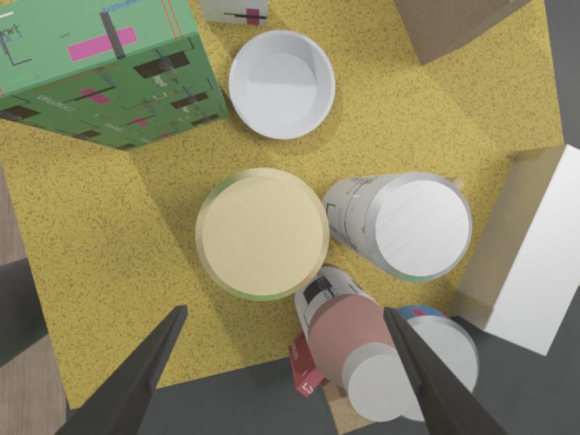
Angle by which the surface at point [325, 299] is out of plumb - 0 deg
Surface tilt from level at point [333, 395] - 90 deg
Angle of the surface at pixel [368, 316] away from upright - 21 deg
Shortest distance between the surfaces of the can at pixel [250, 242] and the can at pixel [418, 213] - 0.014 metres
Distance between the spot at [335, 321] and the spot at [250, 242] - 0.062 metres
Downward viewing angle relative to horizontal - 83 deg
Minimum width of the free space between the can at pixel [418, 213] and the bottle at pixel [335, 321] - 0.020 metres
